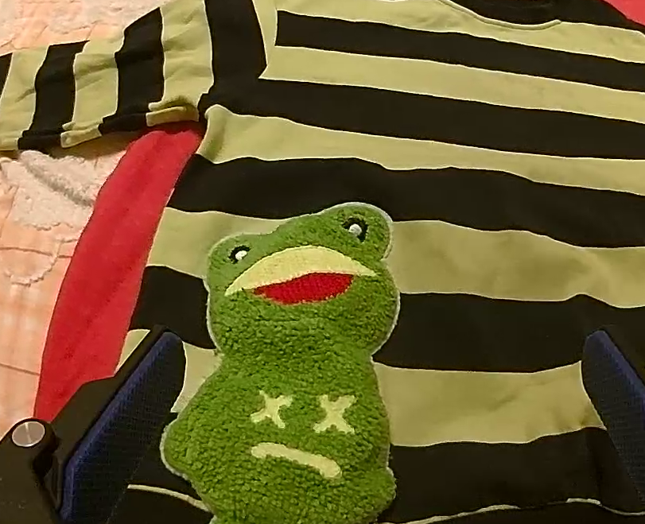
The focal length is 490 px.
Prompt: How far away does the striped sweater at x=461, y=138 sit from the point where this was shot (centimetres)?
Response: 31.5 centimetres.

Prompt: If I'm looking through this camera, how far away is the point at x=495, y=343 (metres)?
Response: 0.250 metres.

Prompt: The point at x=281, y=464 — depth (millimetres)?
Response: 185 millimetres.

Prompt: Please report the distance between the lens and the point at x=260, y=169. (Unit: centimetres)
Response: 29.8 centimetres.

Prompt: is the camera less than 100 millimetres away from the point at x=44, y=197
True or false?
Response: False.

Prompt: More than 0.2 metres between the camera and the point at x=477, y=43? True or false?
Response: True.

